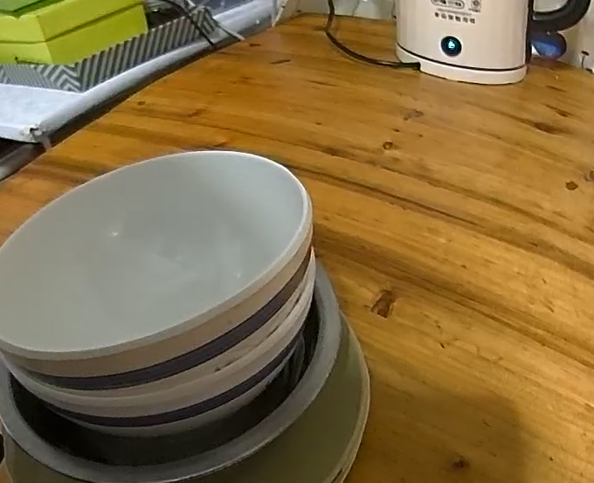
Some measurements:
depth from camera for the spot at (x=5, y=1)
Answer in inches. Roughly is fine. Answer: 21 inches
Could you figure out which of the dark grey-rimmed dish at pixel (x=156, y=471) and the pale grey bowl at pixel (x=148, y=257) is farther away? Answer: the pale grey bowl
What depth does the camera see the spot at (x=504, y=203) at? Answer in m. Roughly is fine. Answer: 0.34 metres
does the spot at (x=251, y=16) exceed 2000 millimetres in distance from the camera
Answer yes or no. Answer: no
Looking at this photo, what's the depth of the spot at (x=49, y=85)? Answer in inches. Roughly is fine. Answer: 23 inches
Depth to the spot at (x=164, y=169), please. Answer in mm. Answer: 206 millimetres
